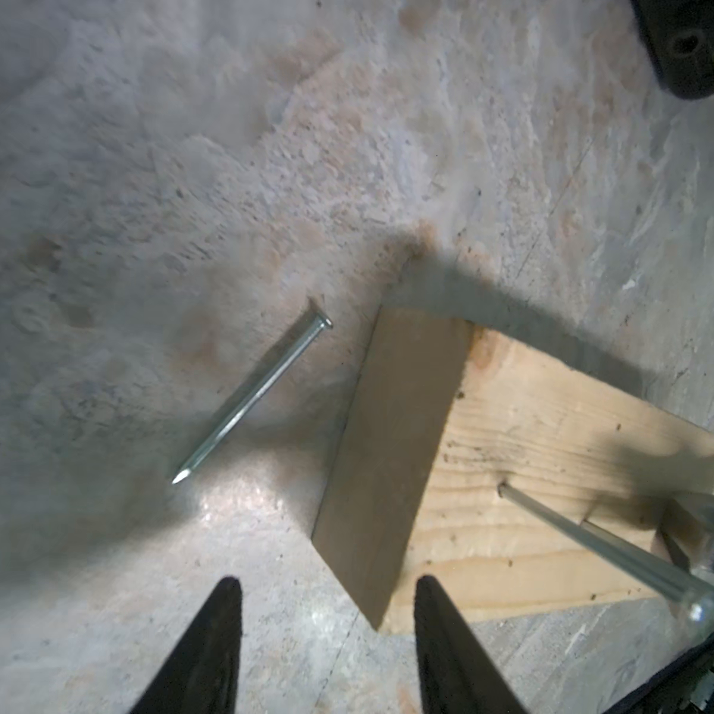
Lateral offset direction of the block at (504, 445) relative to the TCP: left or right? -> Right, I think.
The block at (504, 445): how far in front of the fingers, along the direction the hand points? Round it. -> Roughly 1in.
